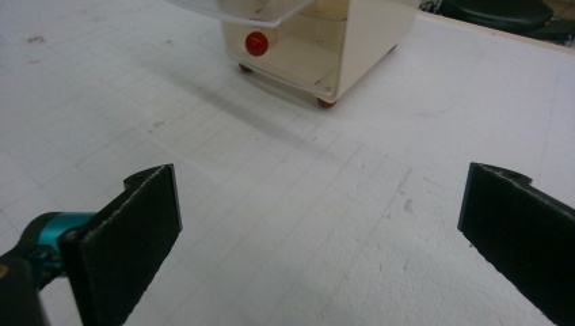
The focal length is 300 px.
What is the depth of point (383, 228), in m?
0.176
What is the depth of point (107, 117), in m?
0.245
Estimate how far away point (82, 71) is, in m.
0.295
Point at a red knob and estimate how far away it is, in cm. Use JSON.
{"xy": [256, 40], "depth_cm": 21.3}
